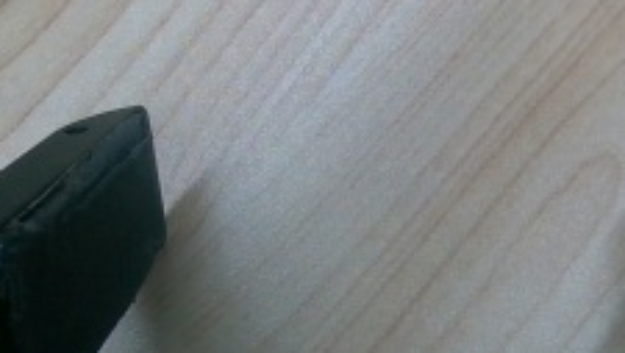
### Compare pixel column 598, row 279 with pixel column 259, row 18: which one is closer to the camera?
pixel column 598, row 279

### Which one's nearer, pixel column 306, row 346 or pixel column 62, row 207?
pixel column 62, row 207

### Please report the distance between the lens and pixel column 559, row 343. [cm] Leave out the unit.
9

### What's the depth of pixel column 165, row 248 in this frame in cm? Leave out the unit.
10

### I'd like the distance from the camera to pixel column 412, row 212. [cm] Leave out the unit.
10

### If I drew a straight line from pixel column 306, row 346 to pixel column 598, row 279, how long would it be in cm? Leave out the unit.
5

